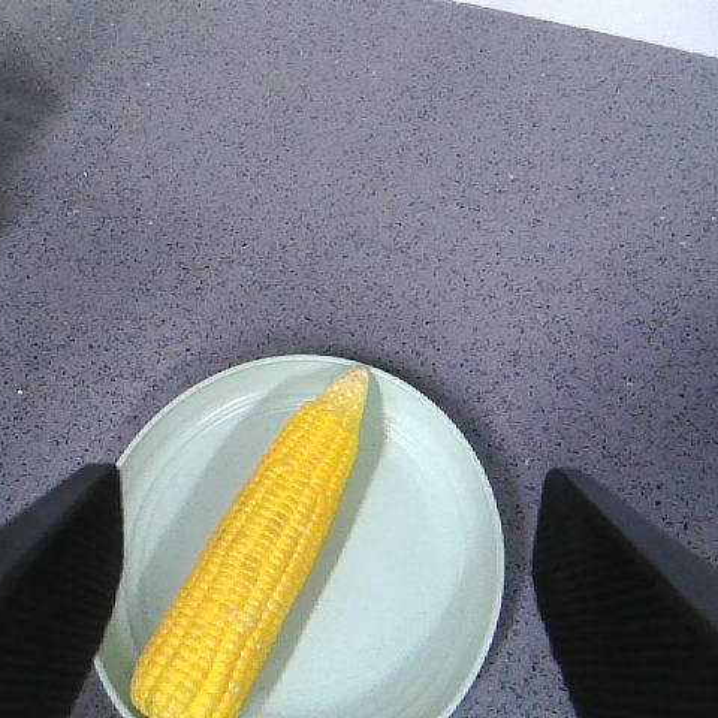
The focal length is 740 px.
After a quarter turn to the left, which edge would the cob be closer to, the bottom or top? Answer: bottom
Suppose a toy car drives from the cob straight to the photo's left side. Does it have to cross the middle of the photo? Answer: no
